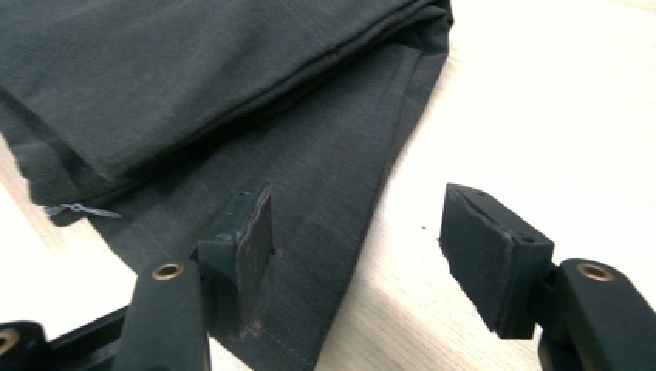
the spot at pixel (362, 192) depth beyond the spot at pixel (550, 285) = 9 cm
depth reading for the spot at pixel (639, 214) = 15 cm
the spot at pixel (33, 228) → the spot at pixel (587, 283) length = 21 cm
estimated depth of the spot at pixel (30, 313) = 14 cm
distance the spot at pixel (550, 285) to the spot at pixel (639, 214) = 12 cm
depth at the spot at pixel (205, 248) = 7 cm
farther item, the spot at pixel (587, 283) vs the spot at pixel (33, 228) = The spot at pixel (33, 228)
